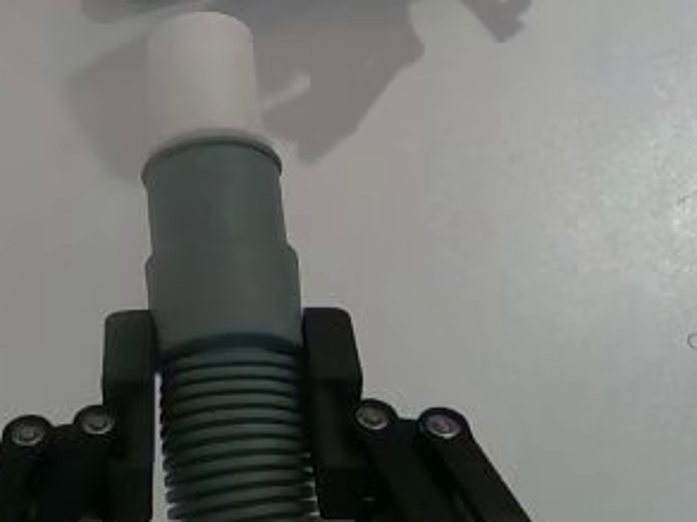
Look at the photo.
Query: Which sits in front relative to the camera, pixel [473, 468] or pixel [58, 134]?
1. pixel [58, 134] 2. pixel [473, 468]
Result: 2
Query: i need the depth for pixel [146, 344]
1. 29.9cm 2. 15.7cm 3. 4.3cm 4. 8.2cm
Result: 2
Query: Give the depth of pixel [395, 13] relative to the camera.
1. 19.2cm 2. 51.8cm 3. 31.5cm 4. 11.7cm
Result: 3
Query: I'd like the distance from the camera to pixel [569, 270].
1. 28.5cm 2. 16.9cm
Result: 1
Query: Quick one: depth of pixel [366, 3]?
1. 31.6cm 2. 69.0cm
Result: 1
Query: Estimate the distance between the camera and pixel [483, 98].
1. 30.6cm 2. 16.5cm 3. 9.0cm
Result: 1
Query: What's the distance between pixel [395, 13] and pixel [569, 270]?
1. 5.8cm 2. 10.2cm 3. 3.3cm
Result: 2
